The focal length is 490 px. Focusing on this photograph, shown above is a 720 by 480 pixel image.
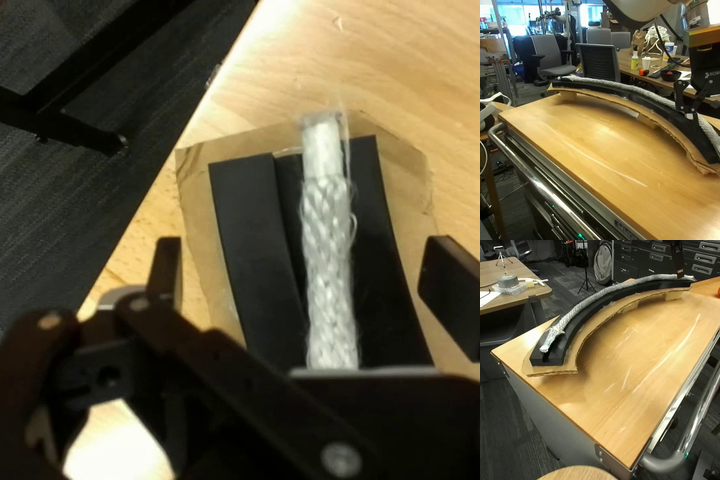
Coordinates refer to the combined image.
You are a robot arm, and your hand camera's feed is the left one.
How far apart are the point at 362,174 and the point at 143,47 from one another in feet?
3.598

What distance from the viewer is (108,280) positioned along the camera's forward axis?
267mm

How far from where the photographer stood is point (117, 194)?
3.852 feet

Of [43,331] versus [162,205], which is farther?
[162,205]

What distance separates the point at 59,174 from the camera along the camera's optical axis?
1201 millimetres

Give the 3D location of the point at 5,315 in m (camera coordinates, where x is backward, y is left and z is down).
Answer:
(-1.239, 0.605, 0.193)

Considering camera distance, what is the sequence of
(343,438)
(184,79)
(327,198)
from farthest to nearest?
(184,79) → (327,198) → (343,438)

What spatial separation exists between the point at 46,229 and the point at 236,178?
1134mm

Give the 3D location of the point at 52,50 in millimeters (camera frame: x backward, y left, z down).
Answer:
(-1173, 454, -459)

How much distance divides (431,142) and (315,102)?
6.0 centimetres

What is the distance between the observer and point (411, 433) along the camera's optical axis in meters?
0.082

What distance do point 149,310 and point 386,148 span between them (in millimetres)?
125

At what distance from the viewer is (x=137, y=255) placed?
0.264 m

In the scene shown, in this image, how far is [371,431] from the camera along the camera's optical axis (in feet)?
0.266

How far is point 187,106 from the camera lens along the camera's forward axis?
1.136 metres

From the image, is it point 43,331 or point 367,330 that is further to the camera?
point 367,330

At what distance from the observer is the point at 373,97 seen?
24.5 cm

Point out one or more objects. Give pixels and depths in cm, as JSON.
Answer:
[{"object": "groove", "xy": [290, 199], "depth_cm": 18.7}]
